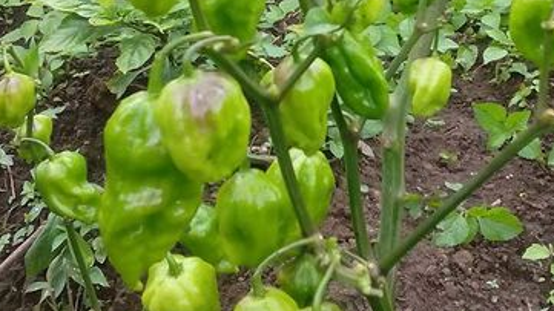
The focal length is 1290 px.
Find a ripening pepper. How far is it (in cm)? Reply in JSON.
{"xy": [141, 190], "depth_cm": 45.0}
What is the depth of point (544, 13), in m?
0.49
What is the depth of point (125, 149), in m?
0.44
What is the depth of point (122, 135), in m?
0.44
